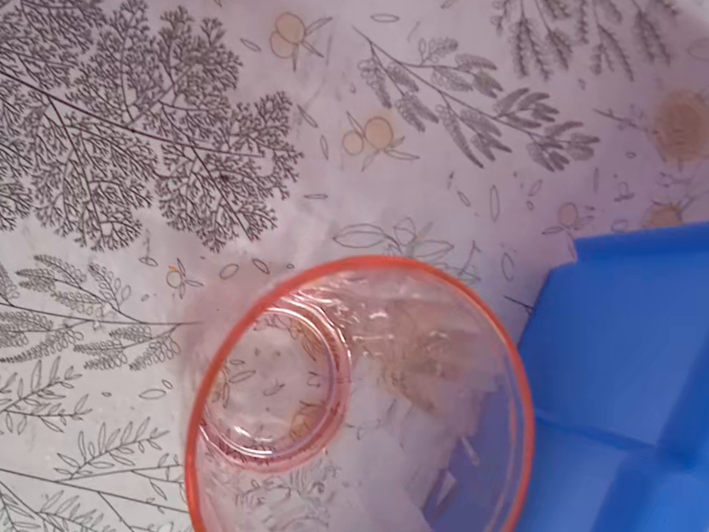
Estimate depth: point (x=598, y=274).
234 mm

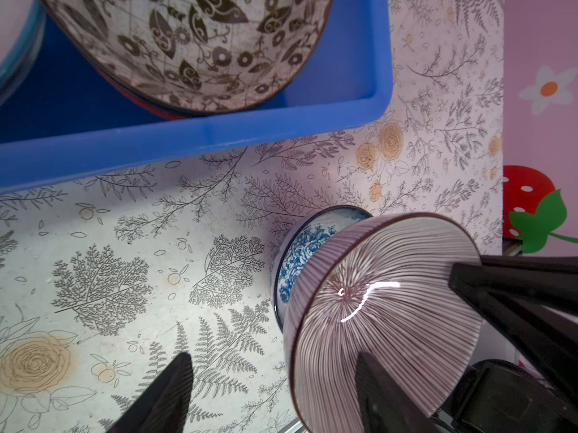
Estimate depth: point (x=216, y=83).
133 mm

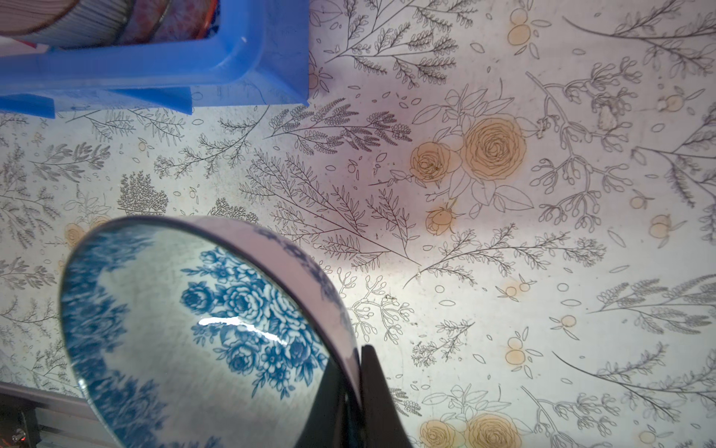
Estimate depth: point (x=255, y=207).
213 mm

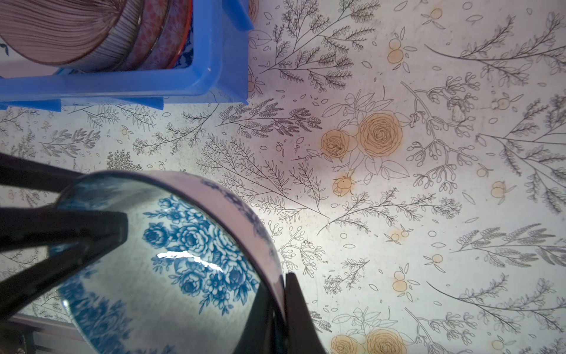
Estimate depth: point (x=398, y=32).
177 mm

